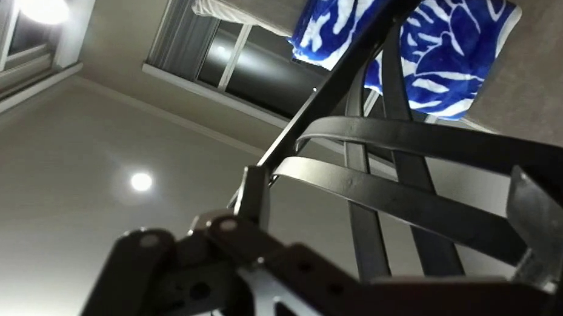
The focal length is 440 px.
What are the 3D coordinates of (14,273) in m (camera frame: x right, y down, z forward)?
(-1.257, 0.547, 2.212)

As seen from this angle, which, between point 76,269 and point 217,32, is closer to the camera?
point 76,269

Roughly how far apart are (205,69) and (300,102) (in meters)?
1.066

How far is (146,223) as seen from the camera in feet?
9.729

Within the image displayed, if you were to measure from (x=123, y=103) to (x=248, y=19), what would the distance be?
3273 millimetres

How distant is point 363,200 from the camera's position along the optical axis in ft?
0.886

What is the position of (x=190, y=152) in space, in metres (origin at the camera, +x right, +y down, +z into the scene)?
(-0.810, -0.049, 4.049)

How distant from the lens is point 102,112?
156.90 inches

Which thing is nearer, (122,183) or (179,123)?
(122,183)

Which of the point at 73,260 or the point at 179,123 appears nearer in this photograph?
the point at 73,260

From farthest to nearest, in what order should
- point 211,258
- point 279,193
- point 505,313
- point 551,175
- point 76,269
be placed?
point 279,193 > point 76,269 > point 551,175 > point 211,258 > point 505,313

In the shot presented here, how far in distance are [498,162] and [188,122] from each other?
4543 millimetres

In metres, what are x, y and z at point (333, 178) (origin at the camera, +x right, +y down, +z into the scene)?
(0.036, 0.014, 0.308)

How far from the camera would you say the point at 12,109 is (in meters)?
3.245

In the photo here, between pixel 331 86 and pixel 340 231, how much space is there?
12.051 feet

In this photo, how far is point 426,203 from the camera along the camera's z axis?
0.230 m

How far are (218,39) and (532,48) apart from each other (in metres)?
3.465

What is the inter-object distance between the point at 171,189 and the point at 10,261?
50.51 inches

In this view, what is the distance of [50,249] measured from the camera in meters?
2.439

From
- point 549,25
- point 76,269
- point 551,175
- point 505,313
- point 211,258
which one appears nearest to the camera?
point 505,313

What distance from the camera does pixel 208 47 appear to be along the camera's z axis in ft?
14.337

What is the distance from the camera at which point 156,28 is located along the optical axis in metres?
4.153

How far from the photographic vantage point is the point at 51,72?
3.727 m
